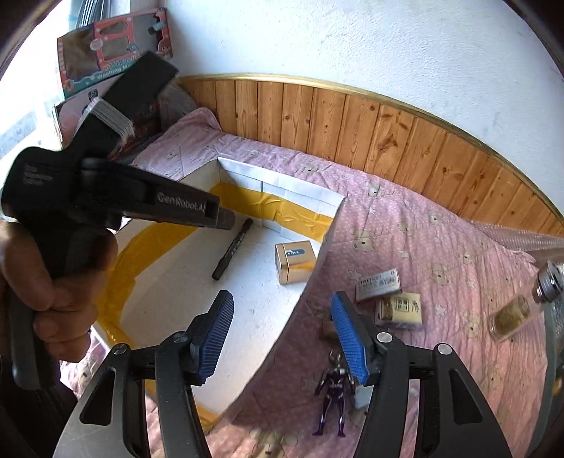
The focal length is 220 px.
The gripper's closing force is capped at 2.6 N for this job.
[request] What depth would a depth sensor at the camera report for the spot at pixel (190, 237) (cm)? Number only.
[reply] 37.1
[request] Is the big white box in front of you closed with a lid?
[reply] No, the big white box is open at the top.
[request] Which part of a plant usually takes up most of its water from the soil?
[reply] The roots usually take up most of a plant's water from the soil.
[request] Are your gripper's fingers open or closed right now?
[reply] They are open
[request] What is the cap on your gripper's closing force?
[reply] My gripper's closing force is capped at 2.6 N.
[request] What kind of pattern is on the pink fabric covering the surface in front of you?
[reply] A floral pattern
